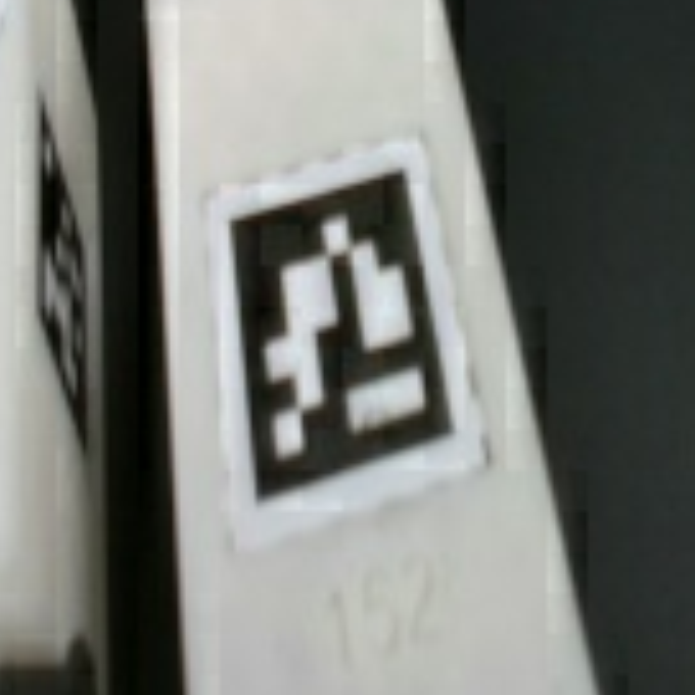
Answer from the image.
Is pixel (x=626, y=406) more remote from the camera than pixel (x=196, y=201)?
yes
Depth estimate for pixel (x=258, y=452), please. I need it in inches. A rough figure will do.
It's about 3 inches away.
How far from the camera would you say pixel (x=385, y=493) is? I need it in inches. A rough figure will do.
Pixel (x=385, y=493) sits about 3 inches away.
